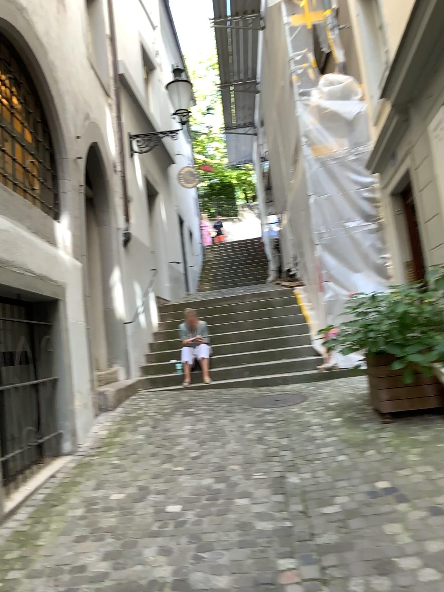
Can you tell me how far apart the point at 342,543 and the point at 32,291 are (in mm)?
3000

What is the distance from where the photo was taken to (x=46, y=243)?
4.56 metres

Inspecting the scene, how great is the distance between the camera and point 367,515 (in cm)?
259

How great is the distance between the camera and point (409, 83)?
4.19 meters

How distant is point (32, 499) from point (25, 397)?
0.94 m

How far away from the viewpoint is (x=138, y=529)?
279 centimetres

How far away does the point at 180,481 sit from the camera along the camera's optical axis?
3.45 meters

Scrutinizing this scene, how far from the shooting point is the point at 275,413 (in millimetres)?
4902

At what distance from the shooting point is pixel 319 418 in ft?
14.7

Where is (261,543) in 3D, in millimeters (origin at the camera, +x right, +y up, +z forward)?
(194, -1257, 2490)

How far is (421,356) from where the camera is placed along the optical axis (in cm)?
396

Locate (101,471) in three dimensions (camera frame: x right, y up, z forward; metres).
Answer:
(-0.94, -1.38, 3.85)

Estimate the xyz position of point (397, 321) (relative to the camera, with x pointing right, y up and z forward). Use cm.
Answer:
(143, -22, 402)

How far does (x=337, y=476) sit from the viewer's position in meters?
3.16

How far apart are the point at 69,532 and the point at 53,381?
6.18 feet

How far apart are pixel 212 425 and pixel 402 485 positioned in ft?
7.39

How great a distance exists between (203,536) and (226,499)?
1.48ft

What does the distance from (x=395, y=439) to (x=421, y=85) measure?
2.91 m
